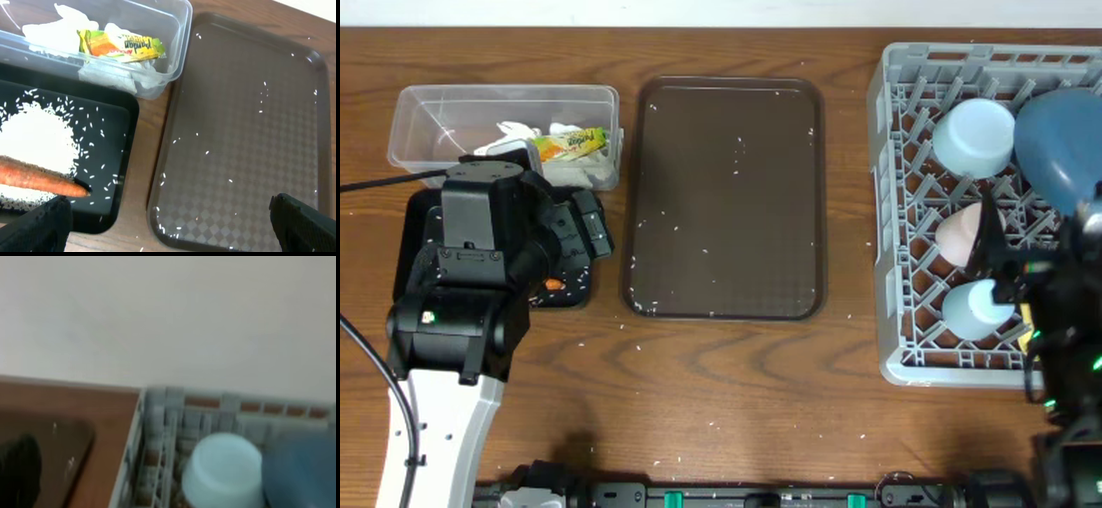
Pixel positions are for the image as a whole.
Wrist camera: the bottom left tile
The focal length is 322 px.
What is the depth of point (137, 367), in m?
0.654
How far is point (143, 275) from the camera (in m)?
0.564
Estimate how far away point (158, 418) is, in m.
0.557
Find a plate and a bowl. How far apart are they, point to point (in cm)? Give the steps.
Plate: at (312, 481), depth ≈ 37.2 cm
Bowl: at (222, 476), depth ≈ 39.7 cm
Offset across the image ≈ 10.3 cm
Depth offset = 39.7 - 37.2 = 2.5 cm
Straight-line distance = sqrt(offset across the image^2 + depth offset^2) = sqrt(10.3^2 + 2.5^2) = 10.6 cm
